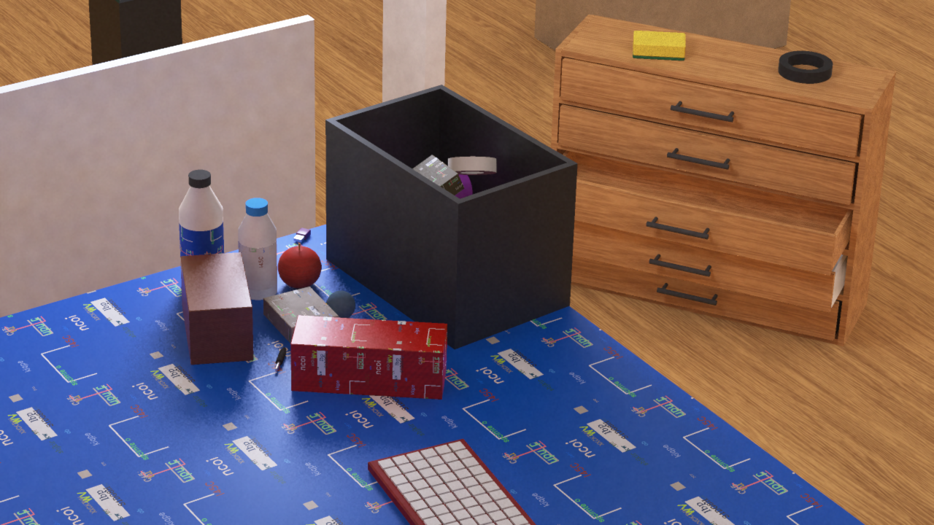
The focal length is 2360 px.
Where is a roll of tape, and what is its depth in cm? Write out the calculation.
Location: (473, 165)
Edges: (448, 165), (495, 165)
Size in pixels = 495 - 448 = 47 px
Physical size ≈ 6.5 cm
Distance from the camera = focal length * physical size / size in pixels = 2360 * 6.5 / 47 = 326.4 cm
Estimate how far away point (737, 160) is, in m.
4.823
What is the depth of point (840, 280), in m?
4.863
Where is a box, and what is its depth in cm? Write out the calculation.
Location: (217, 308)
Edges: (182, 310), (251, 305)
Size in pixels = sqrt((251 - 182)^2 + (310 - 305)^2) = 69 px
Physical size ≈ 8.9 cm
Distance from the camera = focal length * physical size / size in pixels = 2360 * 8.9 / 69 = 304.4 cm
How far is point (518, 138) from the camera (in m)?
3.215
